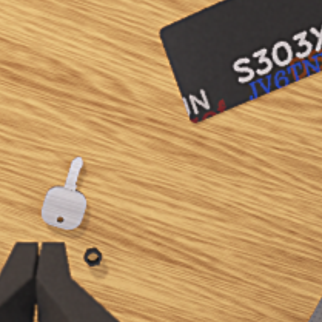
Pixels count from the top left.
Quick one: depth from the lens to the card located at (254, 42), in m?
0.247 m
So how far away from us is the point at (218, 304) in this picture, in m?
0.280 m
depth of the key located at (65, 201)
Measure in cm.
24.1 cm
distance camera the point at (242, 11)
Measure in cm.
24.2 cm
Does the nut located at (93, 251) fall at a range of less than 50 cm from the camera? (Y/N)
Y
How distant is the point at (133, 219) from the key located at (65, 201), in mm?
41 mm
